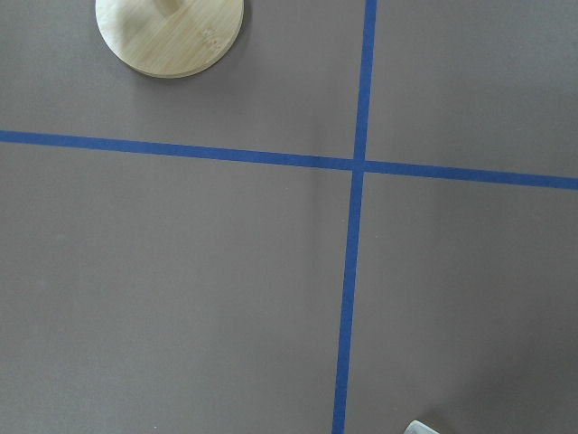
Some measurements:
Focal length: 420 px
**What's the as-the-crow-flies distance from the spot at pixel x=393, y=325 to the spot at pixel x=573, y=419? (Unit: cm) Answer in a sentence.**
The actual distance between the spot at pixel x=393, y=325 and the spot at pixel x=573, y=419 is close to 16.8 centimetres.

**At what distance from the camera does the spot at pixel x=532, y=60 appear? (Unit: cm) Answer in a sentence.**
The estimated depth of the spot at pixel x=532, y=60 from the camera is 36.4 centimetres.

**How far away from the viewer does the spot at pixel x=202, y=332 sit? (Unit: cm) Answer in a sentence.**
Seen from the camera, the spot at pixel x=202, y=332 lies at a depth of 35.7 centimetres.

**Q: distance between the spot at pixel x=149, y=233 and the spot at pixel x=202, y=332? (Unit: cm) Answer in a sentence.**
As the crow flies, the spot at pixel x=149, y=233 to the spot at pixel x=202, y=332 is 9.6 centimetres.

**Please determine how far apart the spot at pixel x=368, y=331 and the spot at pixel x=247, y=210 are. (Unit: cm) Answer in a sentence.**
A straight line from the spot at pixel x=368, y=331 to the spot at pixel x=247, y=210 would be 14.5 centimetres long.

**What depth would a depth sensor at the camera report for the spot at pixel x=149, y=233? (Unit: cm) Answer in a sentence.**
Along the camera's viewing axis, the spot at pixel x=149, y=233 is 36.2 centimetres out.

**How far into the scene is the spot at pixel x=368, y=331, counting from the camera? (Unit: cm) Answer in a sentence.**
The spot at pixel x=368, y=331 has a depth from the camera of 35.5 centimetres.

